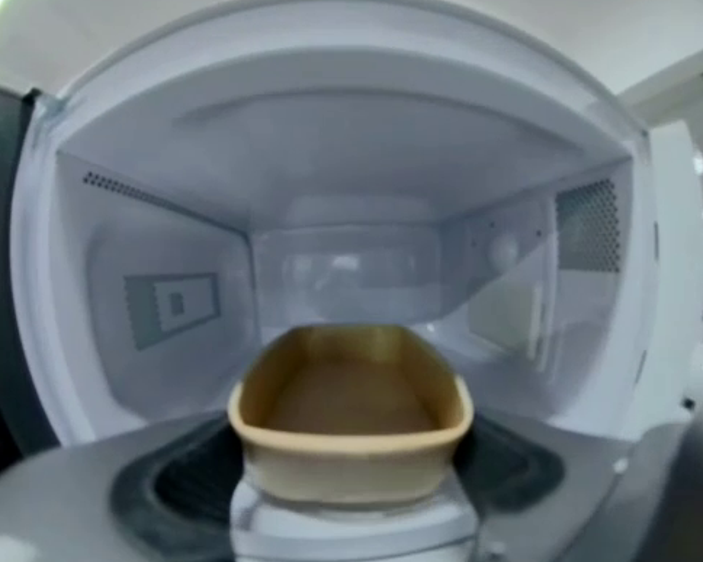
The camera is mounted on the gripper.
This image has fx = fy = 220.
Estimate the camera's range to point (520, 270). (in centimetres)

Somewhere near 16.8 centimetres.

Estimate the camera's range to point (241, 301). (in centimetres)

Somewhere near 29.8 centimetres.

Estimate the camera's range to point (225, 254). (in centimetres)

Somewhere near 26.0 centimetres.

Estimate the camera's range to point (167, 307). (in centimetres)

Somewhere near 15.8 centimetres.

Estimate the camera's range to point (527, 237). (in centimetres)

Somewhere near 15.7 centimetres.

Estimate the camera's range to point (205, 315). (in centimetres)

Somewhere near 21.7 centimetres.

